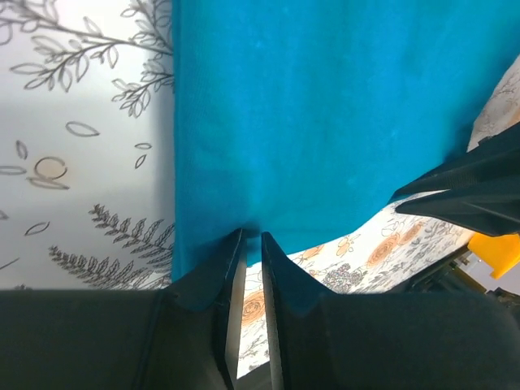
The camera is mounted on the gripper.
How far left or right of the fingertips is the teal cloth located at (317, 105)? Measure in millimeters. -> right: 27
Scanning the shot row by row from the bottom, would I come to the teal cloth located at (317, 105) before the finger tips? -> no
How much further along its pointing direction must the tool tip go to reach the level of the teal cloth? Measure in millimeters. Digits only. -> 30
